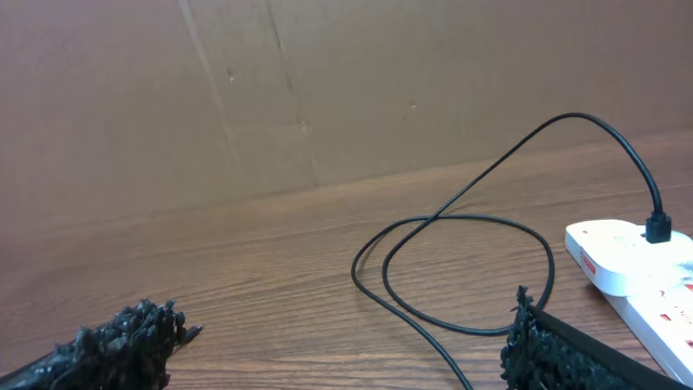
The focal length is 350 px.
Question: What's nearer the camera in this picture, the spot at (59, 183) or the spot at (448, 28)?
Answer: The spot at (448, 28) is closest.

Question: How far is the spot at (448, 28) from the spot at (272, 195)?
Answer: They're about 416 mm apart.

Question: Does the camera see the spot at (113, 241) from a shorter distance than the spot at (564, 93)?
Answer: no

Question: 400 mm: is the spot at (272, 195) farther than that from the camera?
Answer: yes

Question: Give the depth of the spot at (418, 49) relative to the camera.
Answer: It's about 541 mm away.

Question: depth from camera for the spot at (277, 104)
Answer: 607 mm or so.

